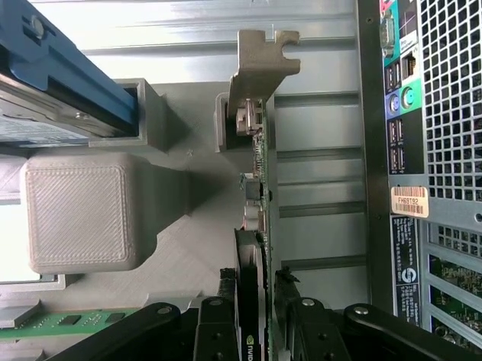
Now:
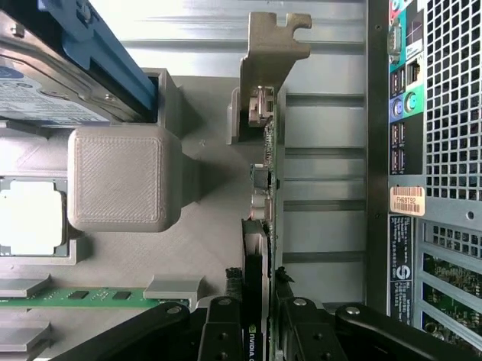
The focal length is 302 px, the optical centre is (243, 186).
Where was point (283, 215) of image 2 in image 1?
[279, 222]
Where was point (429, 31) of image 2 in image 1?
[424, 22]
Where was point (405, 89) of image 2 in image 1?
[401, 84]
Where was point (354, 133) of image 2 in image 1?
[350, 132]
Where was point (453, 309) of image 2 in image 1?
[463, 311]
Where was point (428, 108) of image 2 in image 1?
[427, 104]
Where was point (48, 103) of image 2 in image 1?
[17, 125]
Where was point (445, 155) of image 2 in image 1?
[448, 153]
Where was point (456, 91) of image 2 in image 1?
[456, 84]
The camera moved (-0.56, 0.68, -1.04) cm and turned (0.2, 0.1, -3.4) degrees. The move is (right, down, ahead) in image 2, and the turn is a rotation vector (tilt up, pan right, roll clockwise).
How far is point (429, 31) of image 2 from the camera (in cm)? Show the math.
In image 1: (424, 22)
Lens distortion: small
Corrected for the turn = (424, 22) rotated by (-0.2, -0.1, 3.4) degrees = (432, 35)
Shift in y = 35 - 31 = 4 px, too small to triangulate
Depth: about 16.9 cm
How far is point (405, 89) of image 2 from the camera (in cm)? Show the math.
In image 1: (401, 84)
Lens distortion: small
Corrected for the turn = (401, 84) rotated by (-0.2, -0.1, 3.4) degrees = (406, 95)
Shift in y = 95 - 89 = 6 px, too small to triangulate
Depth: about 19.2 cm
